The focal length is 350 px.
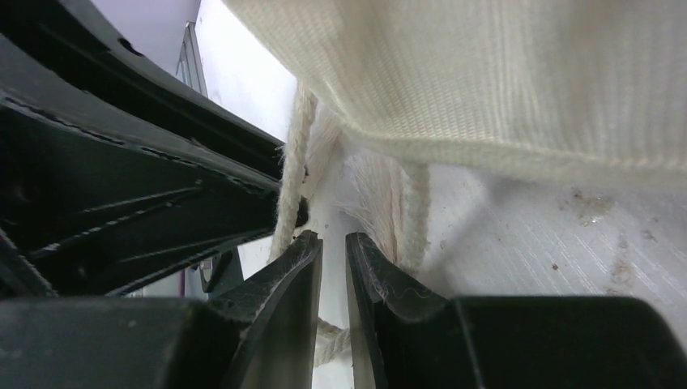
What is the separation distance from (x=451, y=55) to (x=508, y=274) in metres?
0.066

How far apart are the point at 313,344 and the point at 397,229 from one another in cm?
5.3

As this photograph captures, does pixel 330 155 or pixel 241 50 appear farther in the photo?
pixel 241 50

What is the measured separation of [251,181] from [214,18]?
0.375 metres

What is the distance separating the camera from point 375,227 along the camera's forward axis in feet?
0.472

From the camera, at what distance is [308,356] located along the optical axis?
11.6 cm

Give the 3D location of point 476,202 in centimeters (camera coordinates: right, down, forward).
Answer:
(4.2, 0.3, 10.8)

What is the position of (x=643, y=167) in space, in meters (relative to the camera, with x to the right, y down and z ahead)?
(0.064, -0.006, 0.074)

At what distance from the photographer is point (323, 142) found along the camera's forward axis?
0.588ft

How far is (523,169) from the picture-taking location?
0.092 m

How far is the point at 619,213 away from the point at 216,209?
0.110 m

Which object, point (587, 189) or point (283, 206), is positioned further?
point (283, 206)

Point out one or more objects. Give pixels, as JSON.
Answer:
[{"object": "cord", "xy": [293, 162]}]

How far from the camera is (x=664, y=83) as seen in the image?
0.230 feet

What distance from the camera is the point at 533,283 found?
0.092 meters

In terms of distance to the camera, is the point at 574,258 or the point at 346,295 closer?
the point at 574,258

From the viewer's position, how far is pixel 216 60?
0.380 meters

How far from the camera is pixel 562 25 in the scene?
8.2 centimetres
